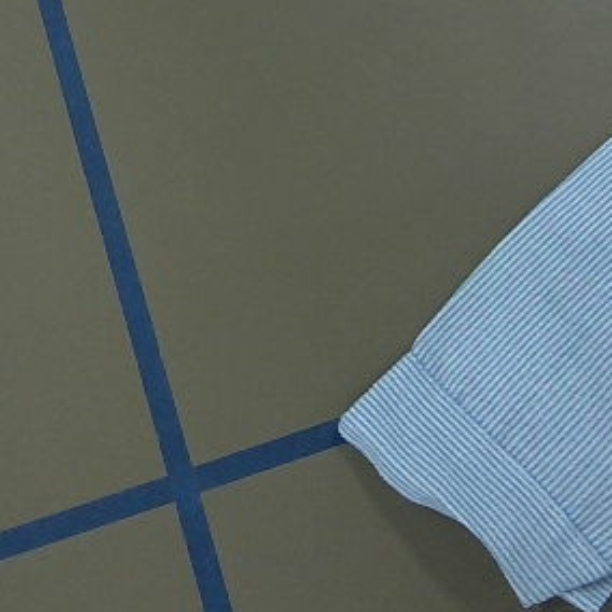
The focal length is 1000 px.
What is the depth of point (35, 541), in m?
0.38
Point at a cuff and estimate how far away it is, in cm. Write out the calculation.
Pixel: (419, 436)
Edge pixels: (371, 389), (593, 611)
Size in the image = √((593 - 371)² + (611 - 389)²) = 314 px
True size ≈ 11.3 cm
Distance = focal length · true size / size in the image = 1000 · 11.3 / 314 = 36.0 cm
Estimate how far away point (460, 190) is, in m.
0.42
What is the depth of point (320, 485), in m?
0.38
